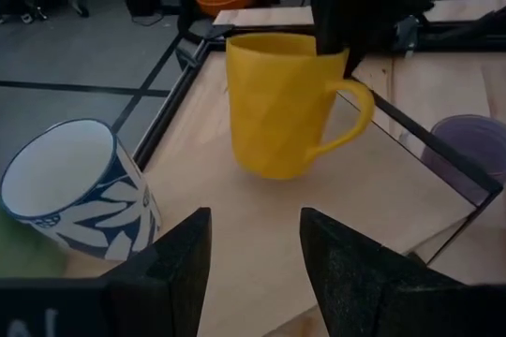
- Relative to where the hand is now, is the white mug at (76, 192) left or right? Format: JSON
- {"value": "left"}
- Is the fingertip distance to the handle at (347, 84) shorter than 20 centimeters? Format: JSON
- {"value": true}
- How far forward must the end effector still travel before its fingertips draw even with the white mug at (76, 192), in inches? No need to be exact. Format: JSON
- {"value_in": 3}
